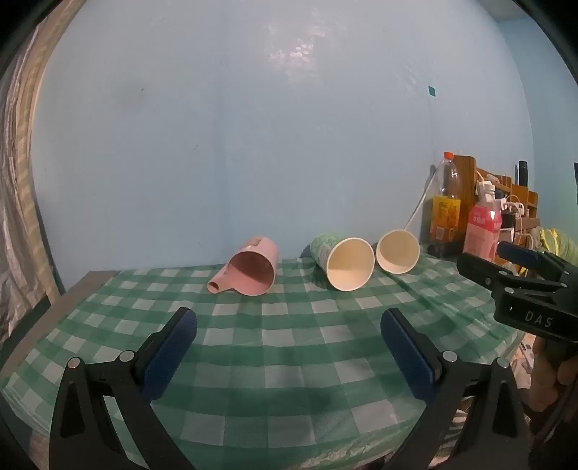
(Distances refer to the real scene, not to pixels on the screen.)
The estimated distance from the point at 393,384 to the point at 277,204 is 378 millimetres.
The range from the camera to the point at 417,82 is 430 millimetres.
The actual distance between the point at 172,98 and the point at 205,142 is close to 129 millimetres.
